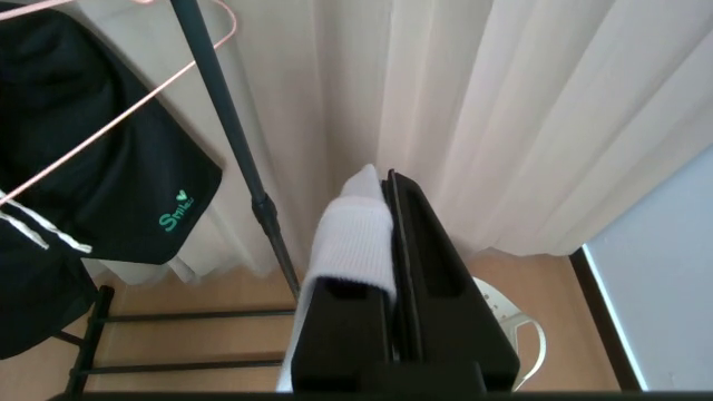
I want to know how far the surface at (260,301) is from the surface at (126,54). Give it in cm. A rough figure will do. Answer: About 95 cm.
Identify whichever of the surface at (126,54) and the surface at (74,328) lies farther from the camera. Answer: The surface at (74,328).
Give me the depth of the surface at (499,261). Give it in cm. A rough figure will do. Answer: About 143 cm.
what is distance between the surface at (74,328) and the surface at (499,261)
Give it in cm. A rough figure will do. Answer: About 157 cm.
